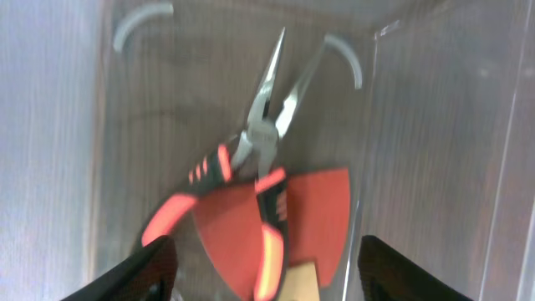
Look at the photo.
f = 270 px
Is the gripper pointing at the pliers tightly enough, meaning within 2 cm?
Yes
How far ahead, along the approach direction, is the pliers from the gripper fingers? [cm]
8.6
